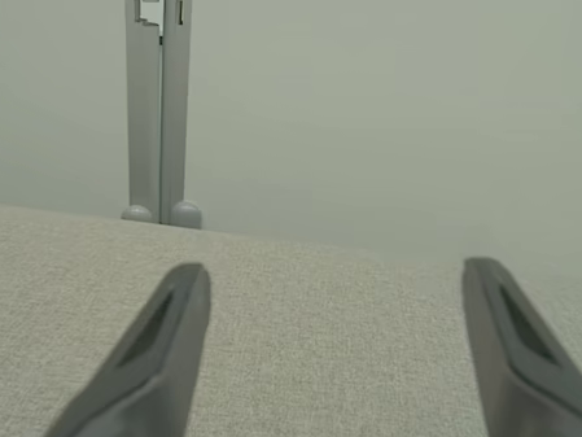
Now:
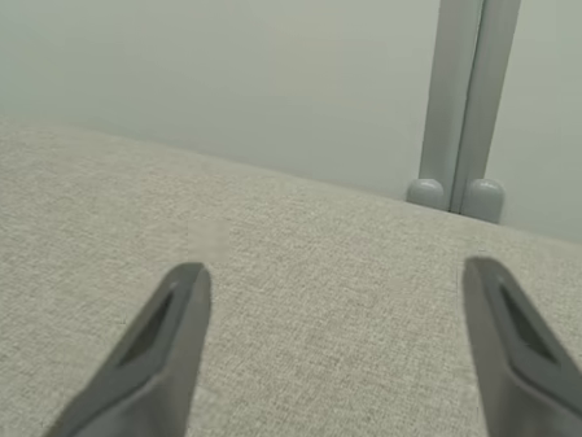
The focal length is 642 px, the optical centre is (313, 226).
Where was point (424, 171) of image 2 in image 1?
[133, 200]
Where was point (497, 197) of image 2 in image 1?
[196, 216]
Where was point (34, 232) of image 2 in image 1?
out of view
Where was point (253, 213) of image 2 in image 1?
out of view
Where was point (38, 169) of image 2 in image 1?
out of view
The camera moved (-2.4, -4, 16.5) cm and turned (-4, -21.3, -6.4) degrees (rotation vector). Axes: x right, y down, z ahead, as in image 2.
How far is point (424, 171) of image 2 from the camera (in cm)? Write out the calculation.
Same point in image 1: (133, 200)
Lens distortion: small
Without the rotation = (133, 200) rotated by (4, 21.3, 6.4) degrees = (382, 150)
Disparity in x = 382 - 424 = -42 px
Pixels from centre = 382 - 313 = 69 px
Depth = (focal length * move right - pixels from centre * move ahead) / disparity = (642 * (-2.4) - 69 * 16.5) / (-42) = (-1540.8 - 1138.5) / (-42) = -2679.3 / (-42) = 63.8 cm
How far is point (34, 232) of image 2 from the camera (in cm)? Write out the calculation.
Same point in image 1: out of view, so can't triangulate
Depth by eye: about 29.1 cm
